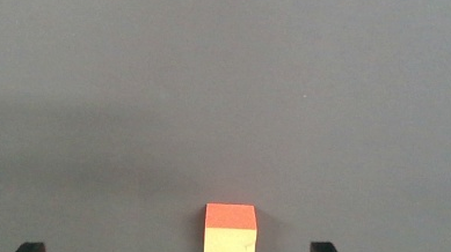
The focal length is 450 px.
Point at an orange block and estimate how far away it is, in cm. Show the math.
Pixel: (231, 238)
Edges: (204, 238), (257, 241)
Size in pixels = sqrt((257 - 204)^2 + (241 - 238)^2) = 53 px
Actual size: about 6.1 cm
Distance from the camera = focal length * actual size / size in pixels = 450 * 6.1 / 53 = 51.8 cm
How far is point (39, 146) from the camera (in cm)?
56.8
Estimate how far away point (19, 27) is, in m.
0.53
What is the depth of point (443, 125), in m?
0.53
